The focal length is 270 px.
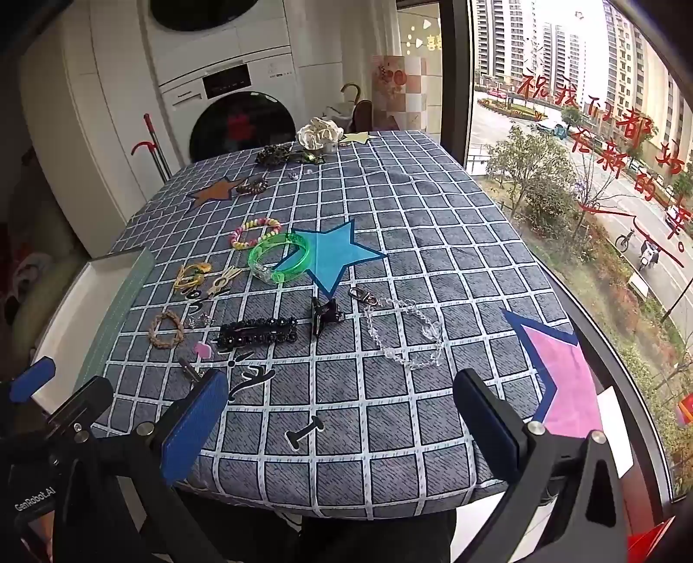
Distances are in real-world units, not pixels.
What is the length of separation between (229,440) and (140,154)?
4.298 feet

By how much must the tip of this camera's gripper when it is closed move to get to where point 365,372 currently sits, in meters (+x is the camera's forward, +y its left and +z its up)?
(0.084, -0.021, -0.027)

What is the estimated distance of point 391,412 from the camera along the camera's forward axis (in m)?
0.189

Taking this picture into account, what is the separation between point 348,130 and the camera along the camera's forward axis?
913 mm

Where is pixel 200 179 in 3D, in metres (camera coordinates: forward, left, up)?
(0.563, 0.349, 0.293)

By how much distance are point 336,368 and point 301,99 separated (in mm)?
1218

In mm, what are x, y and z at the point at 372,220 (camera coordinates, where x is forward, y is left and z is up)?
(349, -45, 102)

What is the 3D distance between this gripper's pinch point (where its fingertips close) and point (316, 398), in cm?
8.9

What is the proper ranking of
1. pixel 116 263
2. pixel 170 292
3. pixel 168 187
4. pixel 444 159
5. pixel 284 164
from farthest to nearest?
pixel 168 187 > pixel 284 164 > pixel 444 159 > pixel 116 263 > pixel 170 292

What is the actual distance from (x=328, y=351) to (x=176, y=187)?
0.647 meters

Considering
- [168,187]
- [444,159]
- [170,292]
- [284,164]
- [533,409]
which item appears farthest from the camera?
[168,187]

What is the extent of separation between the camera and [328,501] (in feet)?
0.492

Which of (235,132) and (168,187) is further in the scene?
(235,132)

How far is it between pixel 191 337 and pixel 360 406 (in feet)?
0.620

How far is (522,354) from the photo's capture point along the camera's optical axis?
200 mm

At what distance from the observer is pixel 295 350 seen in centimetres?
23.1

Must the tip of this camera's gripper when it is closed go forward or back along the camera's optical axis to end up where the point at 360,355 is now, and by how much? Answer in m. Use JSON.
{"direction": "forward", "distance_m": 0.093}

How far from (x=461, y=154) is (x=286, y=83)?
0.807 metres

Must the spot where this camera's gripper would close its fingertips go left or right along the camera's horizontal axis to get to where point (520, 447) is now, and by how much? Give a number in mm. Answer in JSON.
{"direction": "right", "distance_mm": 50}

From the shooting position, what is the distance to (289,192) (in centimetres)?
43.0

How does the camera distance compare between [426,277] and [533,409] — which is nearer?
[533,409]

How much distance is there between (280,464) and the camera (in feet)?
0.550

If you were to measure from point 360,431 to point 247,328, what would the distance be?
141mm

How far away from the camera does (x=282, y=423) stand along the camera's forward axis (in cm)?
19.0

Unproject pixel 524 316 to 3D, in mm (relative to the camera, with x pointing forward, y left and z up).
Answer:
(225, -190, -21)

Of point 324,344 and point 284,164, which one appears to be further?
point 284,164

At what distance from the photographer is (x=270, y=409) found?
20.0 centimetres
